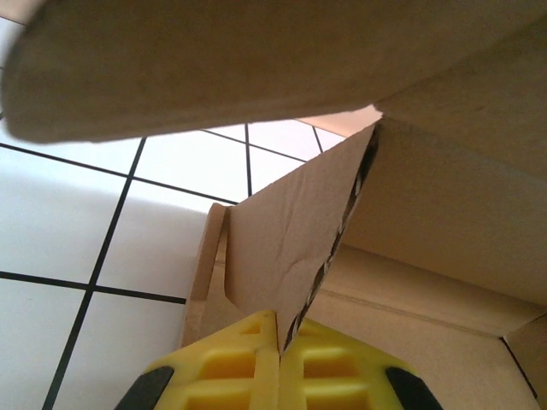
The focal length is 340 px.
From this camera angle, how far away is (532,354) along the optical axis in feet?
0.878

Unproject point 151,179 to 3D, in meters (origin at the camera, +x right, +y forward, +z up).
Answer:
(-0.095, 0.268, 0.022)

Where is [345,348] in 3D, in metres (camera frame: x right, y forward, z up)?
(0.016, 0.072, -0.030)

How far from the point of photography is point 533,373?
264mm

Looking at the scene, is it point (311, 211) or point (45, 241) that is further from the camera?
point (45, 241)

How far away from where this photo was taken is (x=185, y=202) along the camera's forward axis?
0.871ft

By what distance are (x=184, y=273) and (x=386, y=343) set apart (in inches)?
5.95

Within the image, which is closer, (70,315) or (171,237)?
(70,315)

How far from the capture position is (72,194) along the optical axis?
22.7 centimetres

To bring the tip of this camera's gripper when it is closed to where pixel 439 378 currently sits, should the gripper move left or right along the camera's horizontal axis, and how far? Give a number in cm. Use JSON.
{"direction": "right", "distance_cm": 11.8}

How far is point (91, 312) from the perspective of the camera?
7.03 inches

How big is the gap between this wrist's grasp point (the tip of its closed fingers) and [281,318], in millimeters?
10

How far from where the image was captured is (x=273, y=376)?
62 mm

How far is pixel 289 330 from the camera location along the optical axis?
7.6 centimetres

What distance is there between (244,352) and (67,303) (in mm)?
148

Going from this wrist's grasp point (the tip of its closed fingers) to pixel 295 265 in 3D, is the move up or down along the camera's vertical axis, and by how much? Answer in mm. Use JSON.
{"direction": "up", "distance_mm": 19}

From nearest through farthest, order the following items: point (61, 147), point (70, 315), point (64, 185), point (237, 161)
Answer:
point (70, 315)
point (64, 185)
point (61, 147)
point (237, 161)

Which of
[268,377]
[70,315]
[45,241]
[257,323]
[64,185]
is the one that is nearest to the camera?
[268,377]

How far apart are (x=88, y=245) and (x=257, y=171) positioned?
0.568ft

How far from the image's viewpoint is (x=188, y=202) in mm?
266

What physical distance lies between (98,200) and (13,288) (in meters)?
0.078

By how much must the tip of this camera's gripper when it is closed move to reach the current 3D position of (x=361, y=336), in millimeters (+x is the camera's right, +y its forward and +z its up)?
(62, 143, -57)

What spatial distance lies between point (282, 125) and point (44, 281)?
320 mm

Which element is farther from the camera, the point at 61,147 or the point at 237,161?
the point at 237,161

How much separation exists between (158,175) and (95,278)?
0.347 ft

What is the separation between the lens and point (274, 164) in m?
0.357

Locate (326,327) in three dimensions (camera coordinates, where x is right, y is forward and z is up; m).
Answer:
(0.013, 0.082, -0.029)
